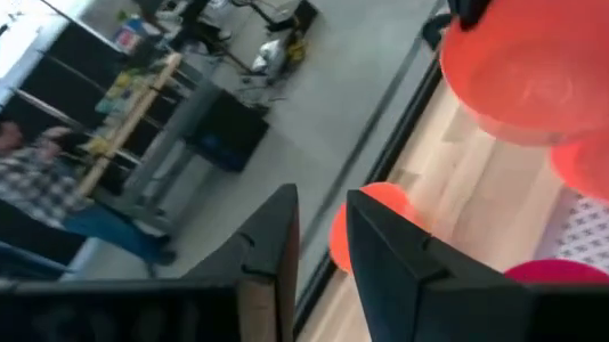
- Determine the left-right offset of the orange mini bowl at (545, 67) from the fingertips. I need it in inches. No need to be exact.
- right 7 inches
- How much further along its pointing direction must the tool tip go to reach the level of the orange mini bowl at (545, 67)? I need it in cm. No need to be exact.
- 16 centimeters
